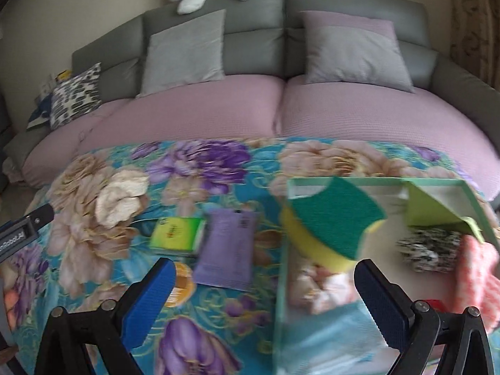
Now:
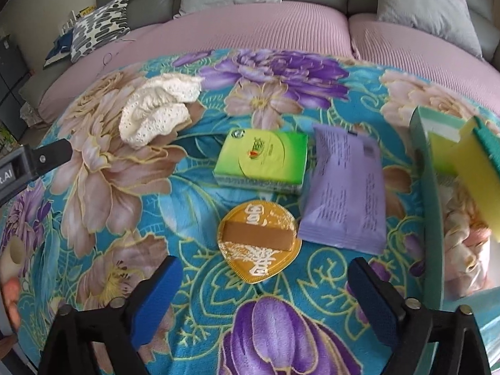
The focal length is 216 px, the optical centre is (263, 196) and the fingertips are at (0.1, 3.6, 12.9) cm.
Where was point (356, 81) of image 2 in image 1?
[256, 163]
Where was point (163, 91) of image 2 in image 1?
[121, 190]
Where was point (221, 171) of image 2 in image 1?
[153, 246]
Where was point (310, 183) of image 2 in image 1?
[203, 250]
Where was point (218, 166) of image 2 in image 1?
[152, 243]
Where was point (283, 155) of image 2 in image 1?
[185, 234]
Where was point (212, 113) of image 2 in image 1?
[153, 203]
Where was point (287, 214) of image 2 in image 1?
[188, 269]
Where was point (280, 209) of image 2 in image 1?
[183, 266]
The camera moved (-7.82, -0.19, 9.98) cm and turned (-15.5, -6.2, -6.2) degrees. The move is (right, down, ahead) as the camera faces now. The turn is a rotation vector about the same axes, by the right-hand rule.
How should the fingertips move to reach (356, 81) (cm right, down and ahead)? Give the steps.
Match in image 1: (256, 163)
Lens distortion: too large to triangulate
Estimated depth ≈ 22.0 cm
Right of the camera ≈ 11.5 cm
Down from the camera ≈ -14.3 cm
From the fingertips = (right, down, depth) - fingertips = (11.5, -14.3, 22.0) - (0.1, 3.6, 12.9) = (11.4, -17.9, 9.1) cm
Between the fingers? no
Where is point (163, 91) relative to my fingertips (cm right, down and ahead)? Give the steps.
Match in image 1: (121, 190)
Lens distortion: too large to triangulate
Estimated depth ≈ 18.5 cm
Right of the camera ≈ -10.2 cm
Down from the camera ≈ -10.8 cm
From the fingertips = (right, down, depth) - fingertips = (-10.2, -10.8, 18.5) - (0.1, 3.6, 12.9) = (-10.3, -14.4, 5.6) cm
Between the fingers? no
